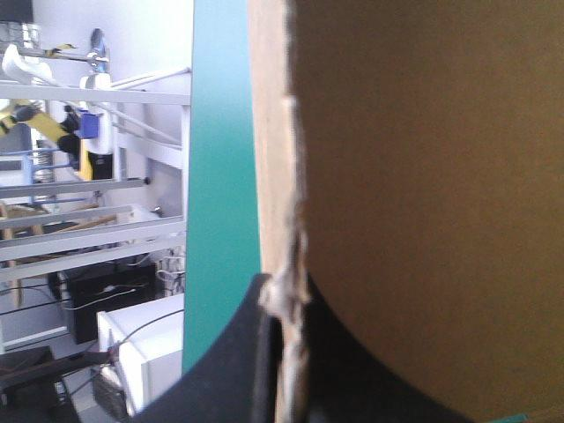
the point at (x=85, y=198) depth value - 418.2cm
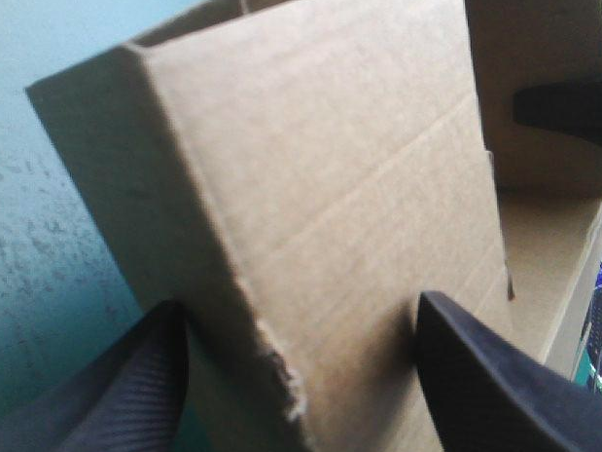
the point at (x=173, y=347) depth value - 10.7cm
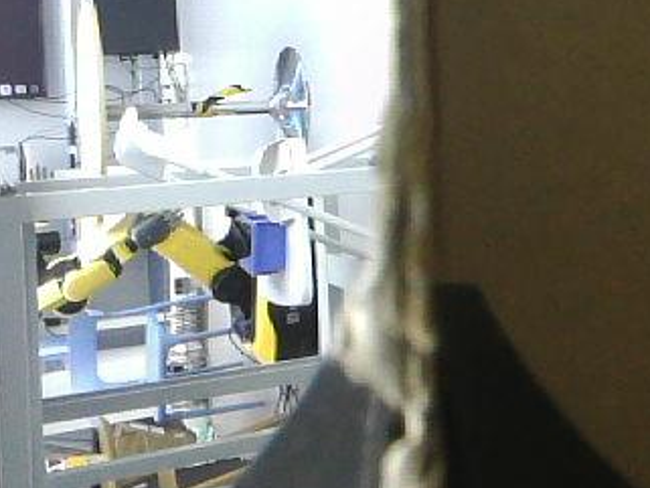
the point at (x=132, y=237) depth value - 371.2cm
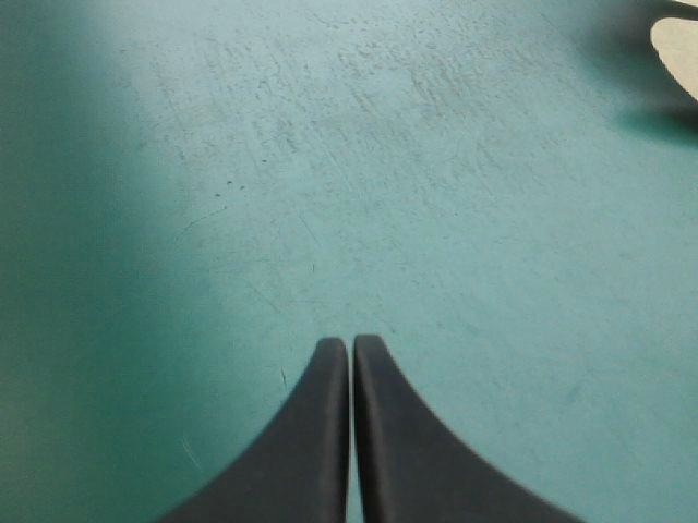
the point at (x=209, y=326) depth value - 30.0cm
